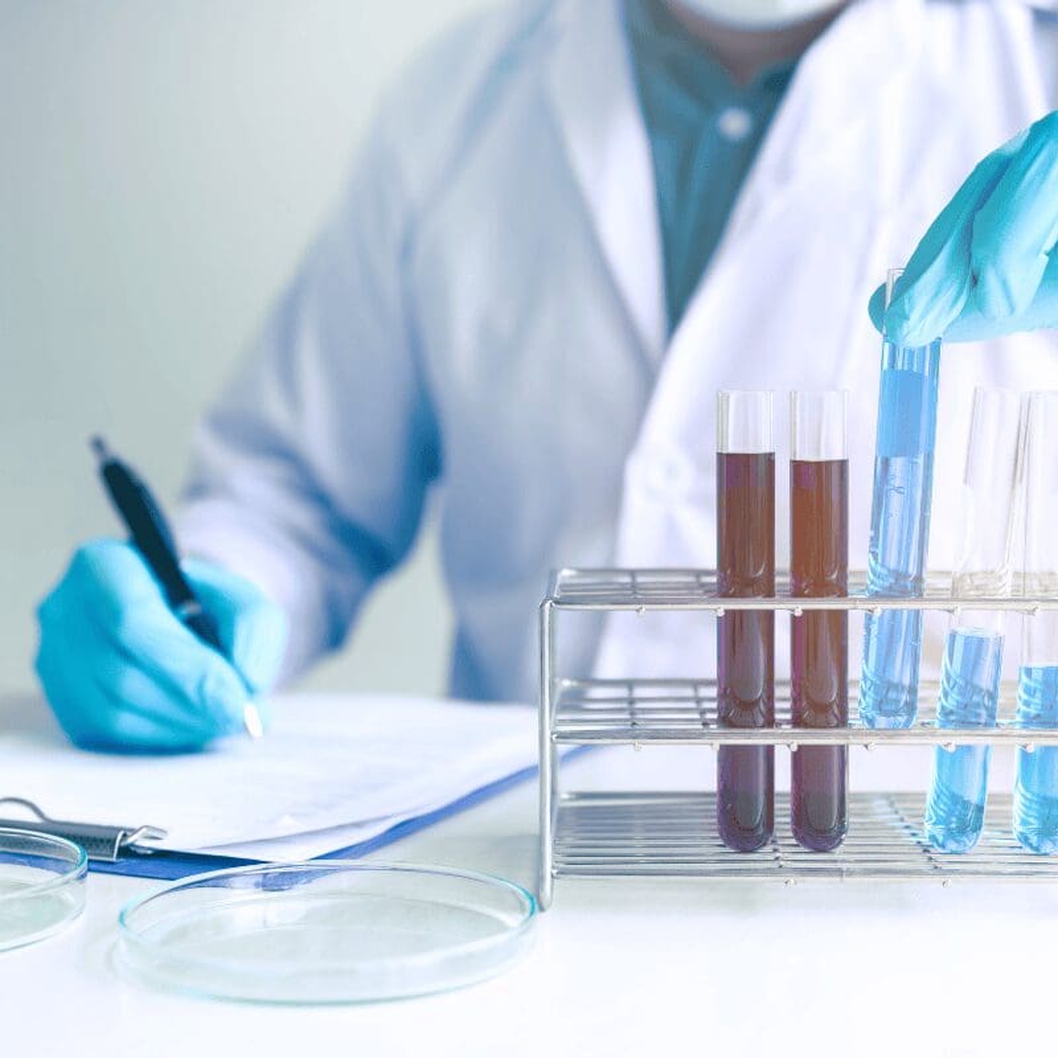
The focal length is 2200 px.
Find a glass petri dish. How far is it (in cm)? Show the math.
Location: (328, 931)
Endpoints: (122, 939), (534, 923)
Apparent size = sqrt((534 - 122)**2 + (939 - 923)**2) = 412 px
True size ~ 9.8 cm
Distance = focal length * true size / apparent size = 2200 * 9.8 / 412 = 52.3 cm
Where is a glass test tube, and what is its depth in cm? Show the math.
Location: (977, 627)
Endpoints: (950, 849), (1001, 389)
Apparent size = sqrt((1001 - 950)**2 + (849 - 389)**2) = 463 px
True size ~ 11.9 cm
Distance = focal length * true size / apparent size = 2200 * 11.9 / 463 = 56.5 cm
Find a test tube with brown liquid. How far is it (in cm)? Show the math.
Location: (745, 624)
Endpoints: (745, 390), (745, 851)
Apparent size = 851 - 390 = 461 px
True size ~ 11.9 cm
Distance = focal length * true size / apparent size = 2200 * 11.9 / 461 = 56.8 cm
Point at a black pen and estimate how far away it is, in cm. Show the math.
Location: (160, 554)
Endpoints: (97, 438), (261, 734)
Apparent size = sqrt((261 - 97)**2 + (734 - 438)**2) = 338 px
True size ~ 12.5 cm
Distance = focal length * true size / apparent size = 2200 * 12.5 / 338 = 81.4 cm
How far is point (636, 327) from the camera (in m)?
1.01
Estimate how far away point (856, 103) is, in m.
0.98
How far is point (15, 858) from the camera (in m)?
0.57
